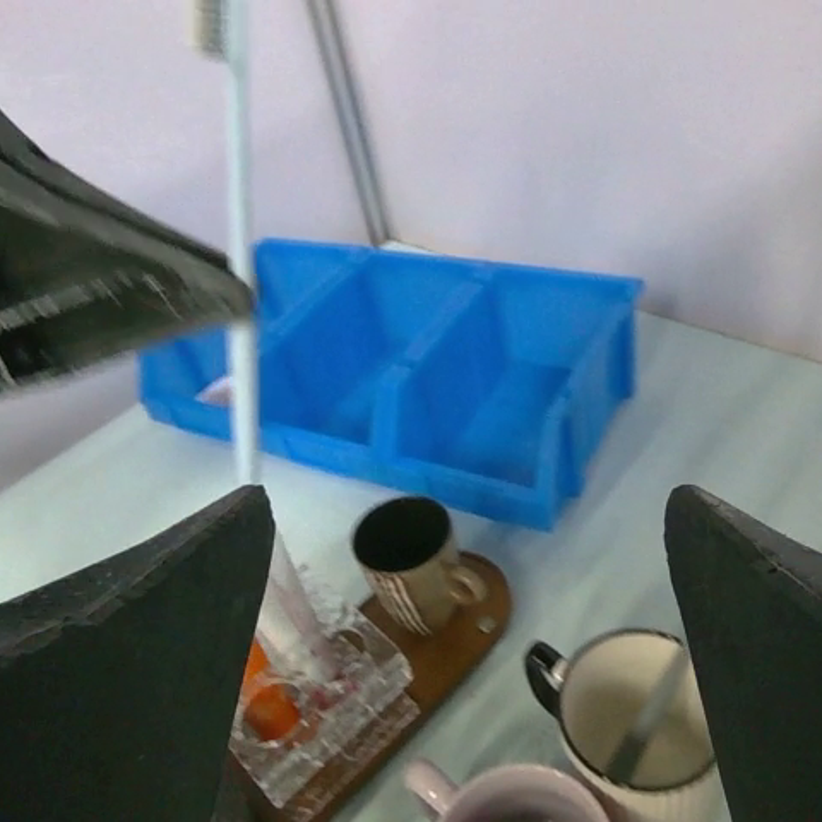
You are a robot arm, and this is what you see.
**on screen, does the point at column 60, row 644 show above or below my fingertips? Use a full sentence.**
In the 2D image, the point at column 60, row 644 is below the fingertips.

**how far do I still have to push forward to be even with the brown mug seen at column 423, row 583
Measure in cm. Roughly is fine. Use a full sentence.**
The gripper's remaining advance to be level with the brown mug seen at column 423, row 583 is 13 centimeters.

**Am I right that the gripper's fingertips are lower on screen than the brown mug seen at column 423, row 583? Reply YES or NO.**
NO.

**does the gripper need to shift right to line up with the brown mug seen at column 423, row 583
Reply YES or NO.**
NO

